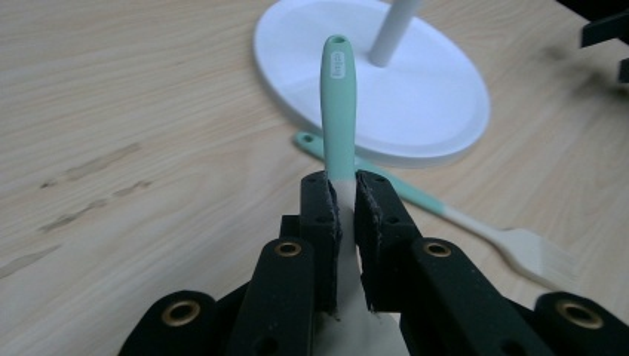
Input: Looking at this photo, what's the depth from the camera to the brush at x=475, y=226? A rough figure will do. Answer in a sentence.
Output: The depth of the brush at x=475, y=226 is 0.21 m.
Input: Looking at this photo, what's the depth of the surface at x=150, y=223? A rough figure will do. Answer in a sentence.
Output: The depth of the surface at x=150, y=223 is 0.17 m.
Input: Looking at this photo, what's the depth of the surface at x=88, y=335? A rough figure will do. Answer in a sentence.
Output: The depth of the surface at x=88, y=335 is 0.13 m.
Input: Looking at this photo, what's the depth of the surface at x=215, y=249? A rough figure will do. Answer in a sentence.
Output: The depth of the surface at x=215, y=249 is 0.17 m.
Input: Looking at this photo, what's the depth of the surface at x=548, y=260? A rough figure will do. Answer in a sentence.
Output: The depth of the surface at x=548, y=260 is 0.21 m.
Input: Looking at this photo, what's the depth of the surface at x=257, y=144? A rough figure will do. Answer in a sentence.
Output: The depth of the surface at x=257, y=144 is 0.21 m.
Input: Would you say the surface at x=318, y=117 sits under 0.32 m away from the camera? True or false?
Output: True
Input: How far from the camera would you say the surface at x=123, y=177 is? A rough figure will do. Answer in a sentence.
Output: The camera is separated from the surface at x=123, y=177 by 0.18 m.
